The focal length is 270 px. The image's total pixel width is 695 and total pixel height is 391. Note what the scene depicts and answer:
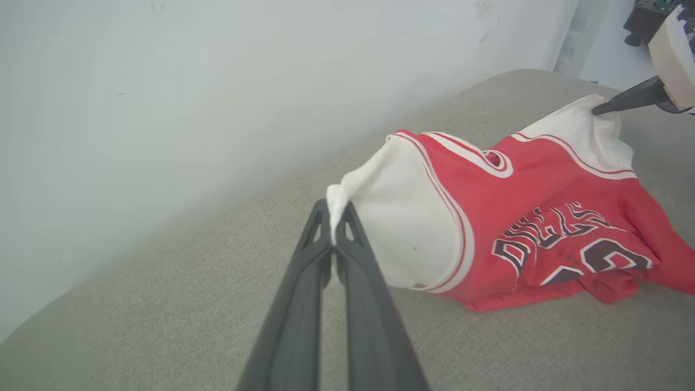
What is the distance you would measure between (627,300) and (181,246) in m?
0.51

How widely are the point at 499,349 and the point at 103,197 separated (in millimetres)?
615

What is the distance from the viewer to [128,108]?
15.93 inches

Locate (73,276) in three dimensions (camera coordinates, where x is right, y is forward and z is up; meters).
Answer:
(-0.533, 0.494, -0.173)

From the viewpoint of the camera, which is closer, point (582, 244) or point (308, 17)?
point (582, 244)

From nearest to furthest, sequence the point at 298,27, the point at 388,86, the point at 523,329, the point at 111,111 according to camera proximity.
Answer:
the point at 523,329 → the point at 111,111 → the point at 298,27 → the point at 388,86

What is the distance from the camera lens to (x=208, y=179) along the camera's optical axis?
0.53 metres

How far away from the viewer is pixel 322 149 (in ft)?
2.04

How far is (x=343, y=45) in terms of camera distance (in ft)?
1.71

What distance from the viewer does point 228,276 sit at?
0.31 m

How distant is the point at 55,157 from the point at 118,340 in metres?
0.32

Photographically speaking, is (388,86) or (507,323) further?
(388,86)

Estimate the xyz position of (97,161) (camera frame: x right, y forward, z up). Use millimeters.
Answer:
(-406, 419, 43)

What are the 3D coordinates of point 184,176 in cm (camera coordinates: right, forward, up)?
(-30.7, 50.4, 2.1)

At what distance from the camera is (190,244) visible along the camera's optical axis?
0.36m

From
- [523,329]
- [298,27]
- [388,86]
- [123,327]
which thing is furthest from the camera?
[388,86]

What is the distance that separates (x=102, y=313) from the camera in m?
0.30

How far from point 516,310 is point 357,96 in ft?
1.62

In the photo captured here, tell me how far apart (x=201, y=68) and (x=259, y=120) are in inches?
5.11

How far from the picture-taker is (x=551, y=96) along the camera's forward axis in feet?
1.65

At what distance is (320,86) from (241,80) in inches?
6.05

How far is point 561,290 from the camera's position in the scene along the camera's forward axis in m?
0.25

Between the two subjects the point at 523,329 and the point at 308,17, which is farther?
the point at 308,17
